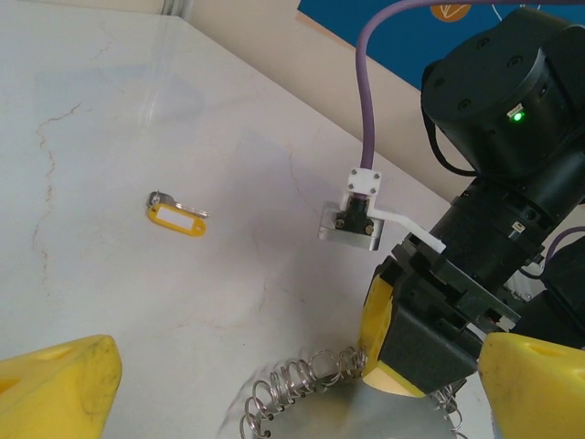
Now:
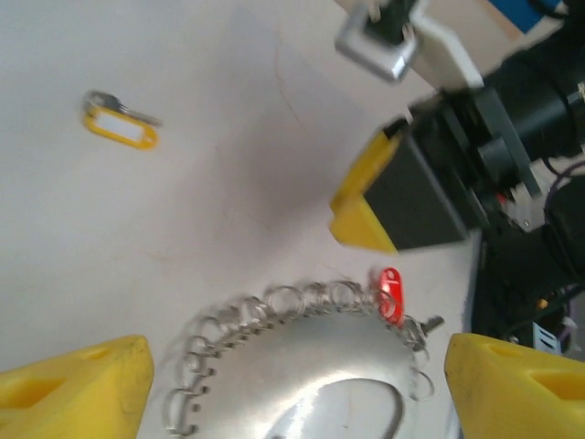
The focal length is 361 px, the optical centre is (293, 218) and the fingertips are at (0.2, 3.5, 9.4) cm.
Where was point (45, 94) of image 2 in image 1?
[118, 195]
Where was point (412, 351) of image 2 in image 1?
[446, 412]
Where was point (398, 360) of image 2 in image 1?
[435, 423]
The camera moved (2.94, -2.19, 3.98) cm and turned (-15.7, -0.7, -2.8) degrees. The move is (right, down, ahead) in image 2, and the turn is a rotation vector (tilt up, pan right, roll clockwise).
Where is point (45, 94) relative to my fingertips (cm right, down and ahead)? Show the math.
Same point in image 1: (118, 195)
Lens distortion: small
Without the rotation = (118, 195) rotated by (15.7, 0.7, 2.8) degrees = (117, 83)
Disparity in x = 117 − 45 = 72 px
Pixels from centre = 117 − 293 = -176 px
Depth = (focal length × move right − pixels from centre × move ahead) ÷ disparity = (361 × 2.94 − (-176) × 3.98) ÷ 72 = (1061.34 − (-700.48)) ÷ 72 = 1761.82 ÷ 72 = 24.5 cm
Right of the camera ≈ -17.1 cm
Down from the camera ≈ -8.5 cm
Offset = (right, down, depth) − fingertips = (-17.1, -8.5, 24.5) − (0.2, 3.5, 9.4) = (-17.3, -12.0, 15.1) cm
Would closing now pinch that exact spot? no
